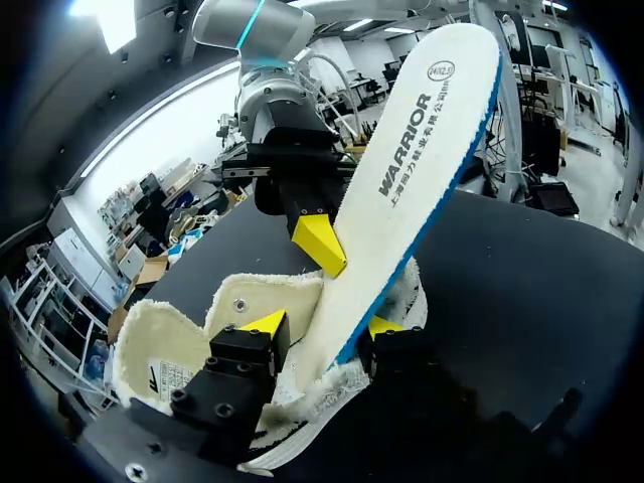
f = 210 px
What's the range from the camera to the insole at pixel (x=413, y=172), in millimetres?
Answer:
~72 mm
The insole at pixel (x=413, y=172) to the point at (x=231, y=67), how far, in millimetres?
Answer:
~5325 mm
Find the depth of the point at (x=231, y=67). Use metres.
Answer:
~3.277 m
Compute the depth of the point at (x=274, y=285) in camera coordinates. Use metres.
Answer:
~0.135 m
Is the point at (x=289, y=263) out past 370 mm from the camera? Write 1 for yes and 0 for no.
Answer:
0
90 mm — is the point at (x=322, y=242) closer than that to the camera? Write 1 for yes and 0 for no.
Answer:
0
